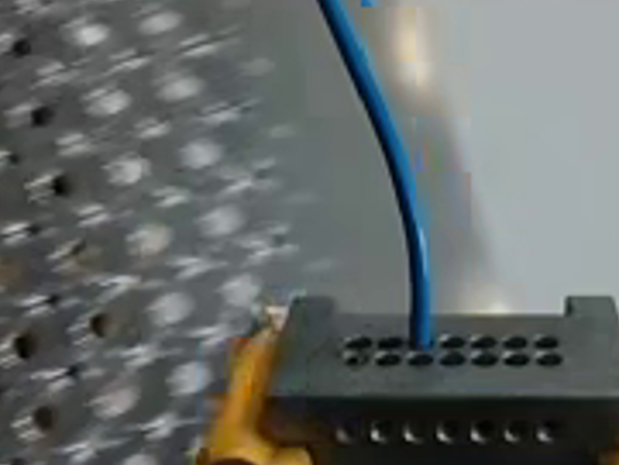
Query: Checking: how far is the point at (428, 153) from my camera right now? Answer in inches. Answer in a sentence.
Result: The point at (428, 153) lies at roughly 12.0 in from the camera.
Query: What's the range from the camera to the point at (67, 18)? Answer in inches. Answer in a sentence.
Result: The point at (67, 18) lies at roughly 11.7 in from the camera.
Query: Estimate how far from the lens the point at (1, 12) is. Answer in inches. Answer in a sentence.
Result: From the lens, the point at (1, 12) is about 11.6 in away.
Query: So how far away from us is the point at (39, 149) in this picture? Answer in inches. Answer in a sentence.
Result: Seen from the camera, the point at (39, 149) lies at a depth of 11.5 in.
Query: Need depth of the point at (232, 318) from the camera. Answer in inches. Answer in a sentence.
Result: Looking through the camera, the point at (232, 318) is about 11.5 in away.
